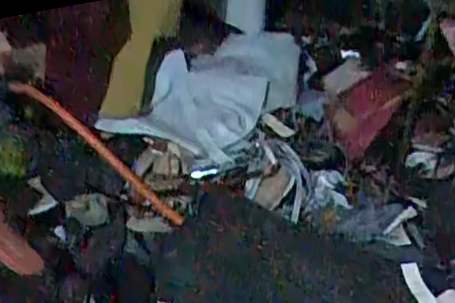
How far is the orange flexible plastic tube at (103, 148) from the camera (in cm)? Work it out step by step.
Endpoints: (17, 82), (184, 220)
Physical span ≈ 40.3 cm
Apparent span = √((184 − 17)² + (220 − 82)²) = 217 px
Focal length ≈ 610 px
Depth = focal length × physical span ÷ apparent span = 610 × 40.3 ÷ 217 = 113.3 cm
